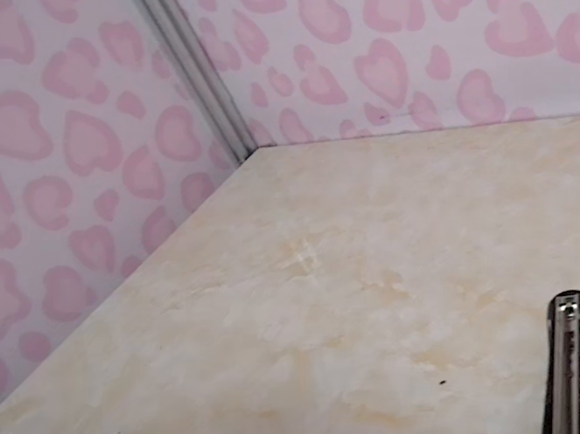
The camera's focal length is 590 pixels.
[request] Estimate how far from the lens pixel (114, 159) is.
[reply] Roughly 33.5 inches.
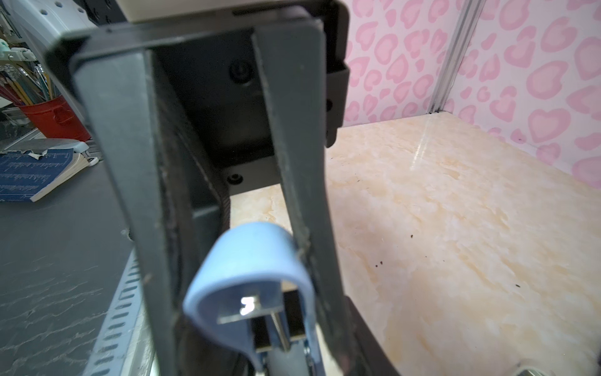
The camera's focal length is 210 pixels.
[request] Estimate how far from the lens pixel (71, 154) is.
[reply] Roughly 18.8 inches.
